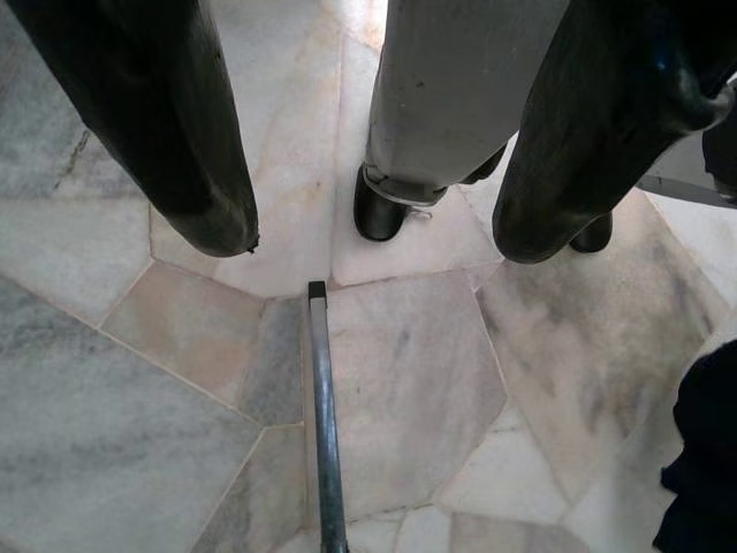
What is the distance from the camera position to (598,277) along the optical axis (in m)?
0.655

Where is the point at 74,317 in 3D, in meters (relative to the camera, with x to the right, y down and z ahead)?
(-0.391, 0.065, 0.614)

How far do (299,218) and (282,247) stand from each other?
47 millimetres

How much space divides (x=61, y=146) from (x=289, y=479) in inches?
21.05

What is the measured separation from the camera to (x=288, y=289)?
0.647 metres

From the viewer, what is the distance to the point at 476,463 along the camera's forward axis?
26.35 inches

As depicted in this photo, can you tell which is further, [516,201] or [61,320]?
[61,320]

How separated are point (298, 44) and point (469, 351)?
483 mm

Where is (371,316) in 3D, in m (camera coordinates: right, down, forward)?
(0.002, 0.066, 0.647)

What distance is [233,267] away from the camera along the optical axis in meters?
0.643

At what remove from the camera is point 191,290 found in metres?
0.611

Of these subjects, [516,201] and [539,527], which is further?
[539,527]

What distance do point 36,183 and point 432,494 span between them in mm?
679

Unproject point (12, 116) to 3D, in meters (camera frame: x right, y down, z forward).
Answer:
(-0.476, -0.201, 0.619)

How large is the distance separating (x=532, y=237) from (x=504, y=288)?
59.0 centimetres

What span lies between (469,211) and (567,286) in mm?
174

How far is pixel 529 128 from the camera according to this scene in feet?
0.272

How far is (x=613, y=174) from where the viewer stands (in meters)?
0.065

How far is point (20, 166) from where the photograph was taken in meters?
0.620

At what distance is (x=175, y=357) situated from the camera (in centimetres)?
61.2

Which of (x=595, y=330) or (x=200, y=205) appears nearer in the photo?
(x=200, y=205)
